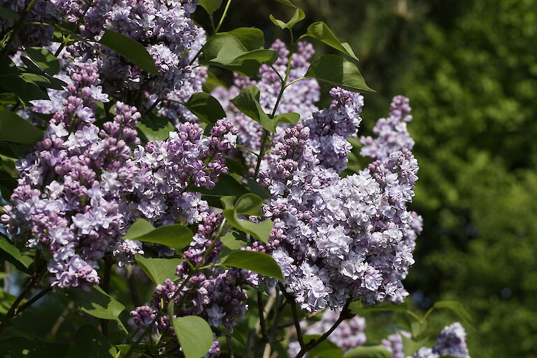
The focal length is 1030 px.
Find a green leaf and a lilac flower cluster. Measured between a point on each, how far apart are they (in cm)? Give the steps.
Green leaf: at (160, 234), depth ≈ 82.6 cm
Lilac flower cluster: at (339, 217), depth ≈ 93.7 cm
Gap across the image ≈ 15.2 cm
Depth gap = 93.7 - 82.6 = 11.1 cm
Straight-line distance = sqrt(gap across the image^2 + depth gap^2) = sqrt(15.2^2 + 11.1^2) = 18.8 cm
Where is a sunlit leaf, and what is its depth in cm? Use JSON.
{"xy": [338, 73], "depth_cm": 99.3}
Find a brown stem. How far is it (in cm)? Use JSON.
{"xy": [294, 316], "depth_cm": 100.5}
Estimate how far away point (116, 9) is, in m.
0.960
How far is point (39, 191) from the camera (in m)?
0.856
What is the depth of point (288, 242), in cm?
95.3
